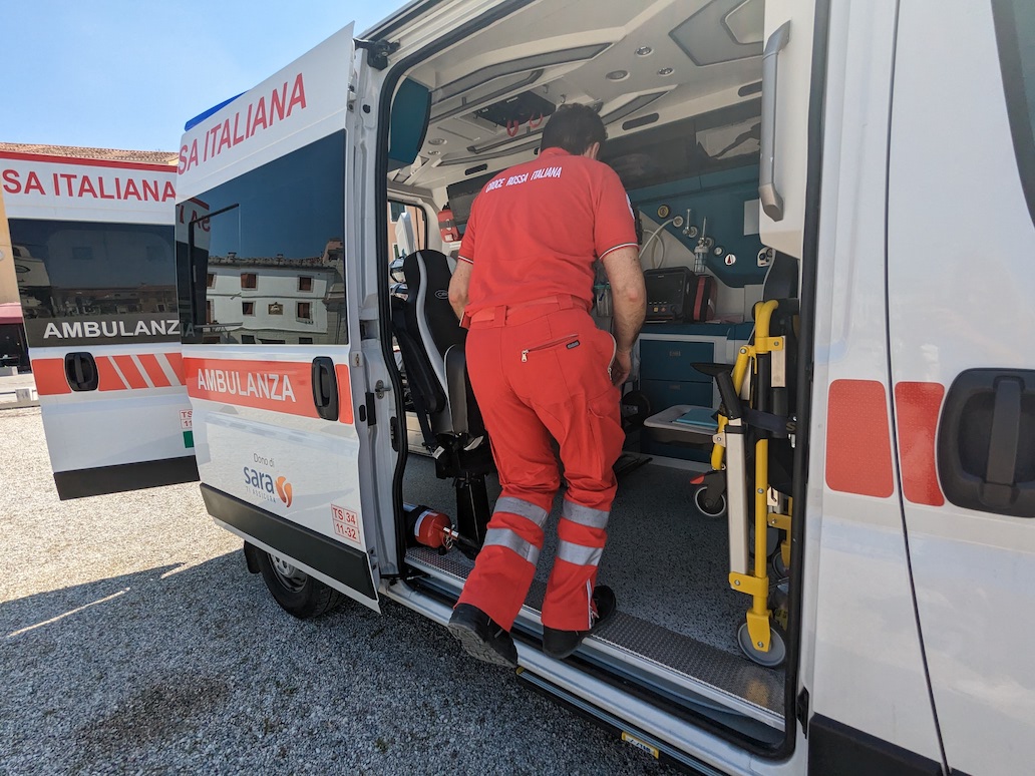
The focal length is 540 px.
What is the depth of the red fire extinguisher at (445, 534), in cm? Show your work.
Opposite edges: (405, 520), (480, 545)
Real span ≈ 32.2 cm
Apparent span = √((480 − 405)² + (545 − 520)²) = 79 px
Depth = focal length × real span / apparent span = 540 × 32.2 / 79 = 220.1 cm
